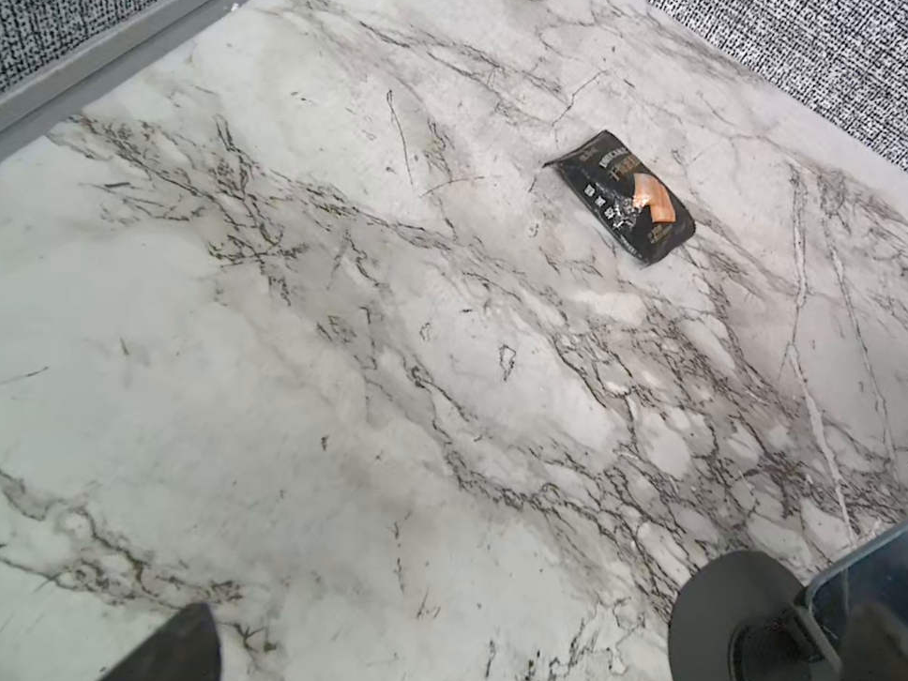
The dark round stand at (754, 676) would fall on which page of a book spread, right or left, if the image is printed mirrored?
a) left
b) right
Answer: a) left
If the image were rotated 180 degrees, which side would the black snack packet at (647, 219) be on, left or right?
a) right
b) left
Answer: b) left
